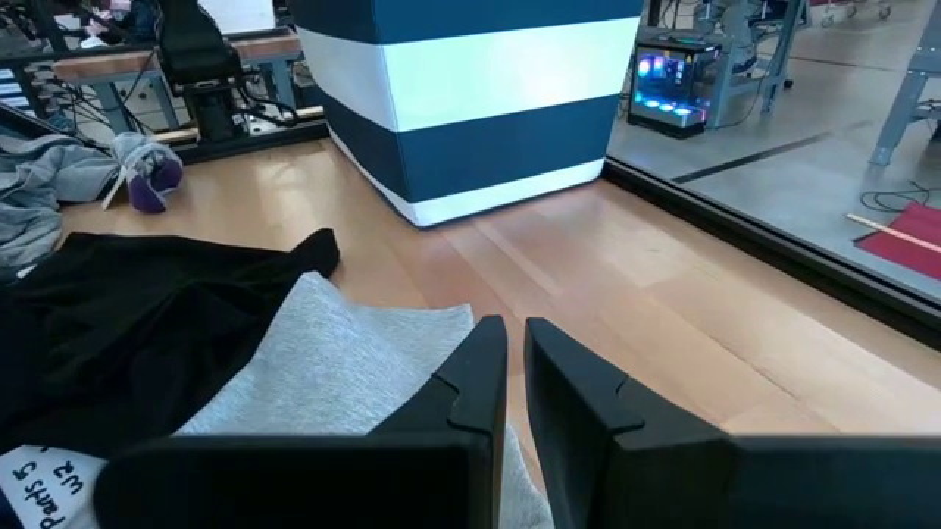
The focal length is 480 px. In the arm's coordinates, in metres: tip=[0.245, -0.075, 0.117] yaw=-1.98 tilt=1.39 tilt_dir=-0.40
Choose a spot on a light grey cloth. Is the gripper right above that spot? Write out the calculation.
Light grey cloth: at (340, 369)
Going straight down, the gripper lands: below the picture
Gap right in the picture ≈ -0.083 m
Gap up in the picture ≈ 0.097 m
Picture right, in the arm's axes = (cos(yaw), sin(yaw)) = (cos(-1.98), sin(-1.98)) = (-0.398, -0.917)
Picture up, in the arm's axes = (-sin(yaw), cos(yaw)) = (0.917, -0.398)
Move = gap right * picture right + gap up * picture up = -0.083 * (-0.398, -0.917) + 0.097 * (0.917, -0.398) = (0.122, 0.038) m
Goal = tip + move = (0.245, -0.075) + (0.122, 0.038) = (0.367, -0.037) m
Distance to move = sqrt(0.122^2 + 0.038^2) = 0.128 m
Lined up (within 0.02 m)? 0.128 >= 0.02, so no
